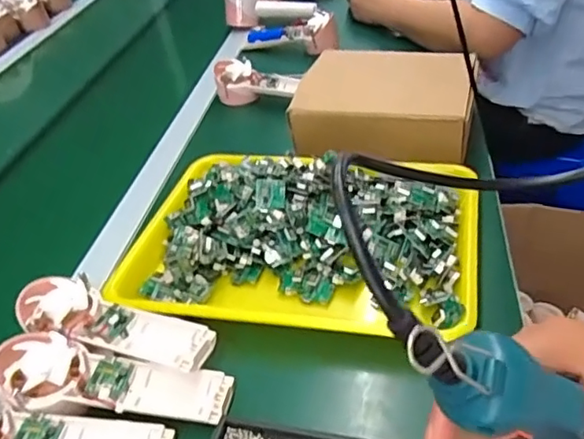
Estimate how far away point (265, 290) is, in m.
0.525
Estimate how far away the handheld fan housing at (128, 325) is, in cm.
46.4
